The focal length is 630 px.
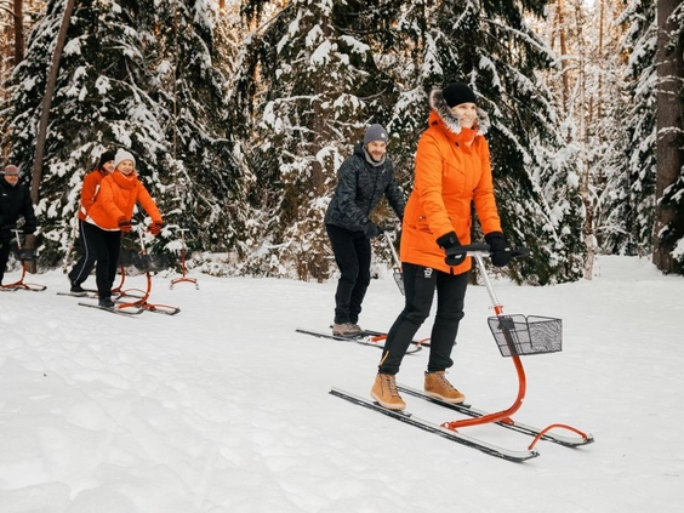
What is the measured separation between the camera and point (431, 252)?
4388 millimetres

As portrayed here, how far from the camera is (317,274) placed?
557 inches

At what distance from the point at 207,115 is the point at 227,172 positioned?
171cm

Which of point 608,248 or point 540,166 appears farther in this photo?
point 608,248

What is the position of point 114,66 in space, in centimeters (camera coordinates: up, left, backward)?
(484, 578, -1565)

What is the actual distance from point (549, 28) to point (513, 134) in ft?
40.8

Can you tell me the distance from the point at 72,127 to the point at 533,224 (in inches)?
446

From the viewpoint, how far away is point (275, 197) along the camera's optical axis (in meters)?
16.5

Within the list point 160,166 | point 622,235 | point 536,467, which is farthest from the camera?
point 622,235

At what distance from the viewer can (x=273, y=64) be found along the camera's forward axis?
48.2ft

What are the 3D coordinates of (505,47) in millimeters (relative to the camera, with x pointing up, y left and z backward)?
(4387, -3418, -13361)

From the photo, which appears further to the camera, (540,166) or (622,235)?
(622,235)

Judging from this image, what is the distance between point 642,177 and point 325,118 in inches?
405

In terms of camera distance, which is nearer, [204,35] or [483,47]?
[483,47]

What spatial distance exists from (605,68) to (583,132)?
10.2ft

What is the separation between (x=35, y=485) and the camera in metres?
2.56

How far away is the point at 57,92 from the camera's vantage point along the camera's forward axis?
15.5 meters

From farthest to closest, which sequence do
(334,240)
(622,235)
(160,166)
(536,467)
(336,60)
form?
(622,235)
(160,166)
(336,60)
(334,240)
(536,467)

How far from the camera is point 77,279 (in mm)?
10038

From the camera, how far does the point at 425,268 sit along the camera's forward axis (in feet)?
14.5

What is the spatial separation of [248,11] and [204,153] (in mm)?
4237

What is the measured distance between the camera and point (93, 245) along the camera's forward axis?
9.02 metres

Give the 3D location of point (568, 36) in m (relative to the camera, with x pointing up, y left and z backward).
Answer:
(7.66, -7.87, -22.29)
